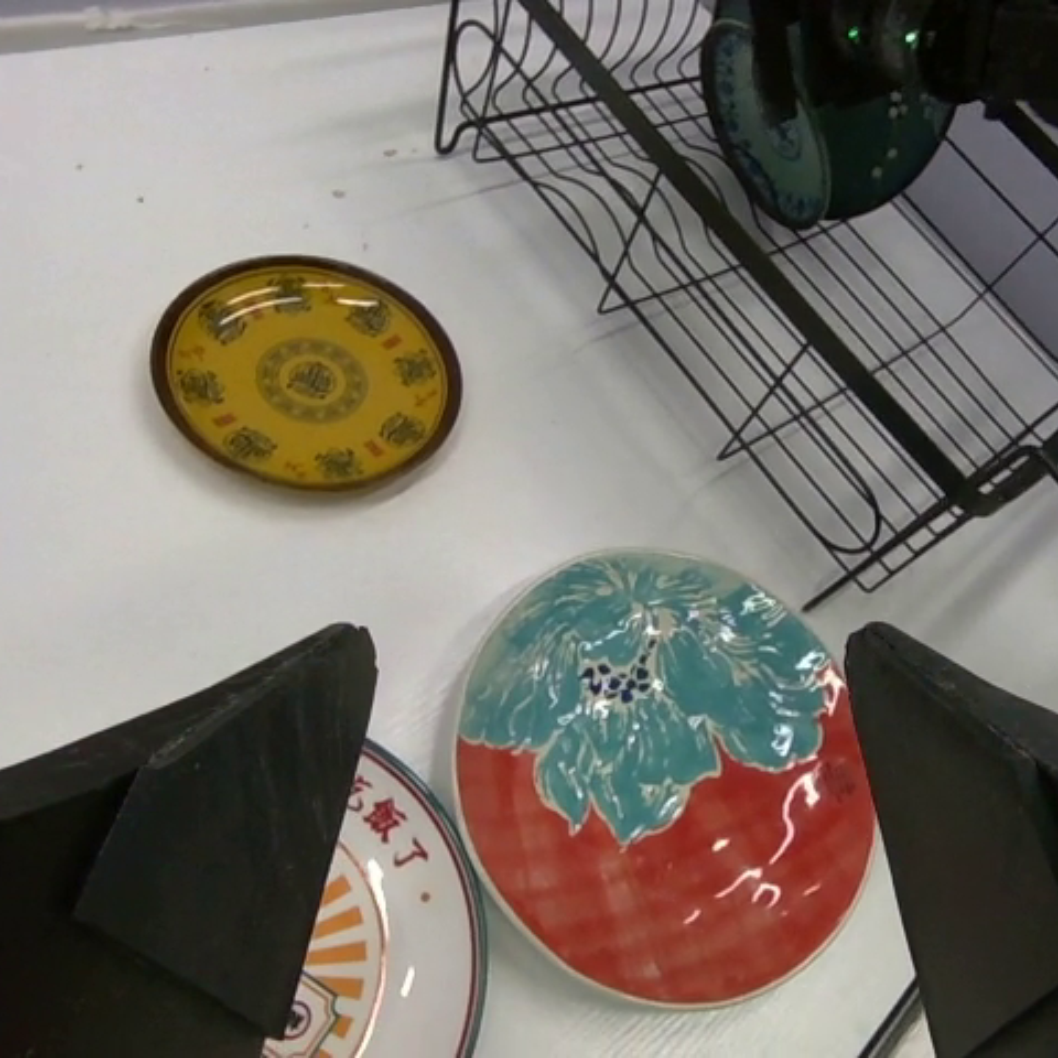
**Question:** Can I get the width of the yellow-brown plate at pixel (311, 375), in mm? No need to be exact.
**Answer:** 148 mm.

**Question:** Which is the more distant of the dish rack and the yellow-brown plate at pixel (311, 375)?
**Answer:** The yellow-brown plate.

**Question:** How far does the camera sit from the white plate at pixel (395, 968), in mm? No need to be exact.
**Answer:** 337 mm.

